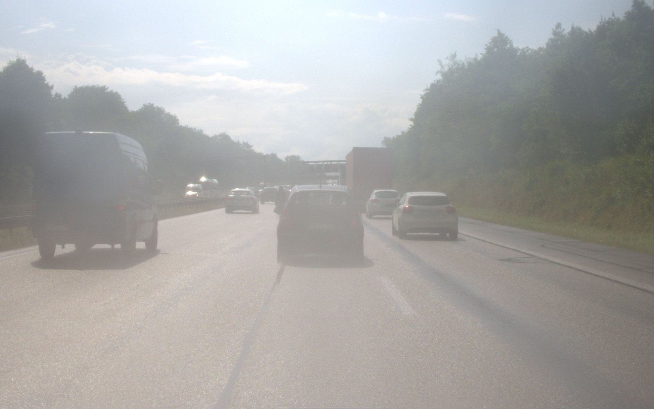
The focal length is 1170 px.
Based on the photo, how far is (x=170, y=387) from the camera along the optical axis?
871 cm

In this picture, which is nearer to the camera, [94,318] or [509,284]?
[94,318]

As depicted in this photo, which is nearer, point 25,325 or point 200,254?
point 25,325

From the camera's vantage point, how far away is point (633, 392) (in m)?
8.77

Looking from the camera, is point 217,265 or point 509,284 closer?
point 509,284

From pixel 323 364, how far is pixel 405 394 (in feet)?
5.41

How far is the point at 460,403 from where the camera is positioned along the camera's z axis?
8123 millimetres

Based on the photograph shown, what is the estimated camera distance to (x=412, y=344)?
36.8ft

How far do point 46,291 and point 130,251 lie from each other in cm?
709

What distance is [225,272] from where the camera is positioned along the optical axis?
2008 cm

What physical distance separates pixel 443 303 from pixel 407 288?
7.79ft

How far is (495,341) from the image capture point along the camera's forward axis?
11474mm

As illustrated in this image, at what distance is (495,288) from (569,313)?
136 inches

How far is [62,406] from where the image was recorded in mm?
8089

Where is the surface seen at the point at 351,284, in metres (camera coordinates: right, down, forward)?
(0.42, 1.30, 18.25)

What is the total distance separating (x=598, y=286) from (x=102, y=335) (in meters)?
8.88

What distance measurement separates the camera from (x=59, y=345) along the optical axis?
36.4ft

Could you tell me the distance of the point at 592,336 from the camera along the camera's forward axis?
1195 cm

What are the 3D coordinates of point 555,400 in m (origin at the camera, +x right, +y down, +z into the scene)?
(1.65, 1.42, 8.35)

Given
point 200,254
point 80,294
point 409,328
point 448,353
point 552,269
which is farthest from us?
point 200,254

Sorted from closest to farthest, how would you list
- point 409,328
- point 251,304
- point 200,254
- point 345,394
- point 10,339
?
point 345,394 → point 10,339 → point 409,328 → point 251,304 → point 200,254

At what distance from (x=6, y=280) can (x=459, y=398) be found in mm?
11635

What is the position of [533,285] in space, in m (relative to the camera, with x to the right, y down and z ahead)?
(3.24, 1.31, 18.11)
